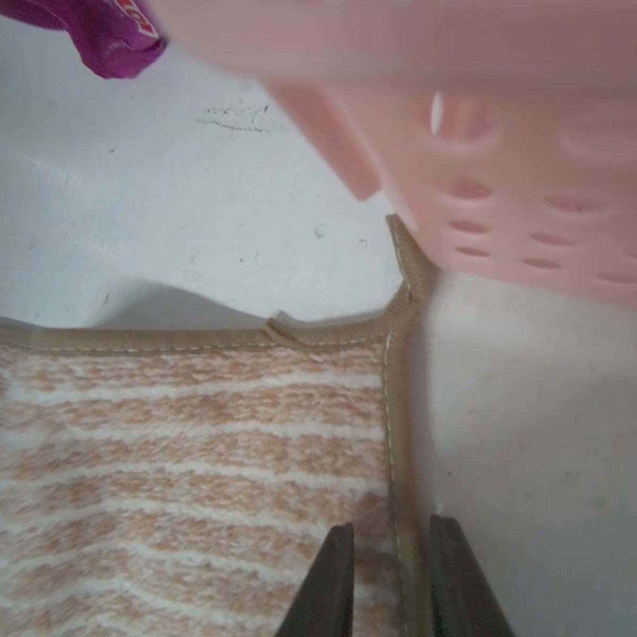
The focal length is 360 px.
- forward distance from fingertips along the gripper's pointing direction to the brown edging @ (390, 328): 1.4 inches.
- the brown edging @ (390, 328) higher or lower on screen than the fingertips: Higher.
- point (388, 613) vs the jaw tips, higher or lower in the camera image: Lower.
